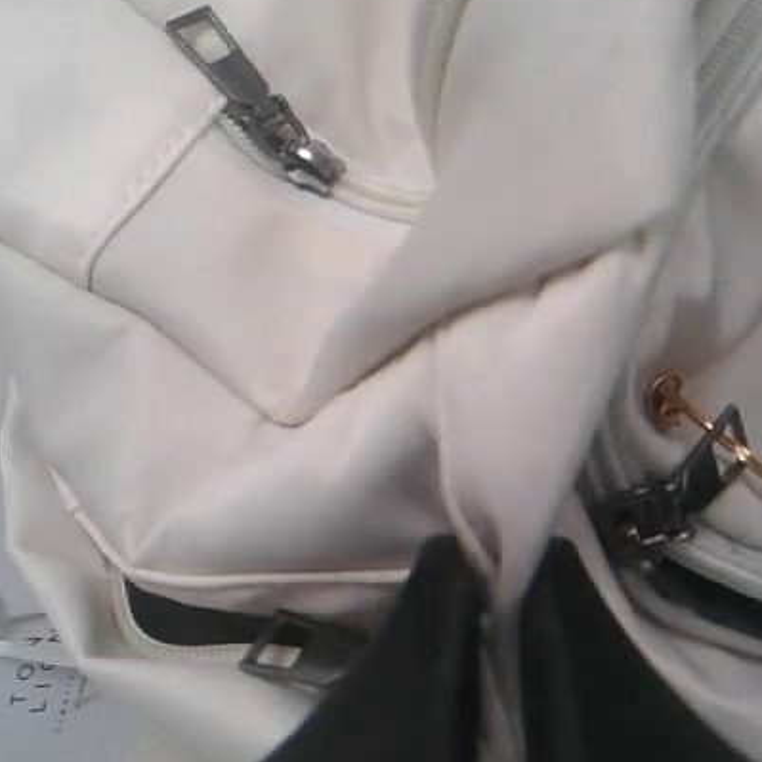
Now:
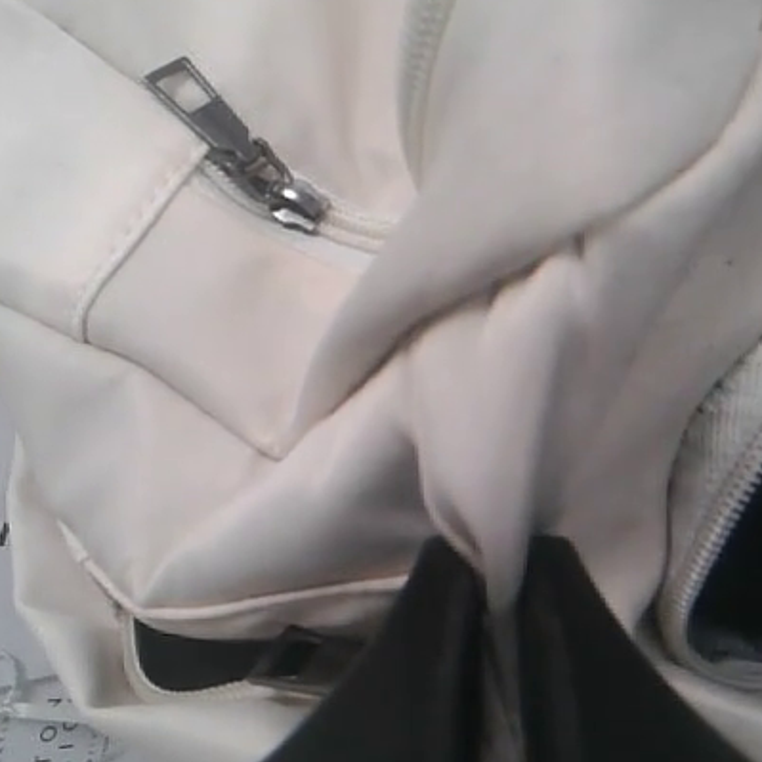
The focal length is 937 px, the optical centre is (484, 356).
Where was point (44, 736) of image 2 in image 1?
[21, 674]
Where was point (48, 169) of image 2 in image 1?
[59, 96]
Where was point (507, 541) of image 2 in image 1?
moved
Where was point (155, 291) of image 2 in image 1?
[164, 229]
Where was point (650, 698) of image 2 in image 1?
on the gripper
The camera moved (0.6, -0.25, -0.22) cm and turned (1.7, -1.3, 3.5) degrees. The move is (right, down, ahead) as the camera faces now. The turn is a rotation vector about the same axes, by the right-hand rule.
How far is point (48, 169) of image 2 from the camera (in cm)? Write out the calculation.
Same point in image 1: (59, 96)
Lens distortion: small
Corrected for the turn = (59, 96) rotated by (-1.7, 1.3, -3.5) degrees = (73, 153)
Parallax in x = 73 - 48 = 25 px
Pixels from centre = 73 - 484 = -411 px
Depth = (focal length * move right - pixels from centre * move ahead) / parallax = (937 * 0.6 - (-411) * (-0.22)) / 25 = (562.2 - 90.42) / 25 = 471.78 / 25 = 18.9 cm
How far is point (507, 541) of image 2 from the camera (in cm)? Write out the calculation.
Same point in image 1: it moved, so can't triangulate
Depth ~ 10.5 cm
